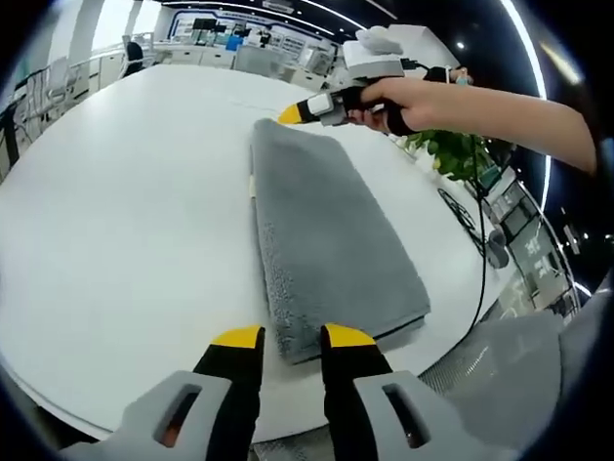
Check: the grey towel near (x=328, y=243) nearer than 20 inches to camera? (yes/no)
Yes.

What depth would a depth sensor at the camera report for pixel (x=274, y=407)? [inches]
Around 4.0 inches.

Is the white table near (x=123, y=240) at less than 3 inches from the camera? (yes/no)
No.

How much farther into the scene does pixel (x=465, y=212) lie than pixel (x=267, y=397)? [inches]
Around 23.5 inches.

